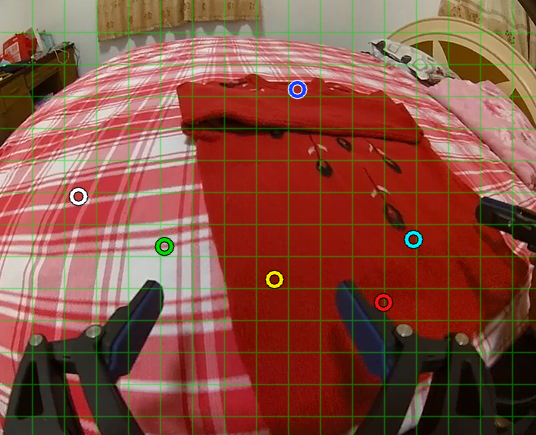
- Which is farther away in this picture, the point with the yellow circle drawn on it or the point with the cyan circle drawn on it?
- the point with the cyan circle drawn on it
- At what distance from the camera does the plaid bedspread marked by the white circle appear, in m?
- 0.179 m
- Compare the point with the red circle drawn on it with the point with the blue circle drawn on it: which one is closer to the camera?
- the point with the red circle drawn on it
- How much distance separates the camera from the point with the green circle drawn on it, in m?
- 0.160 m
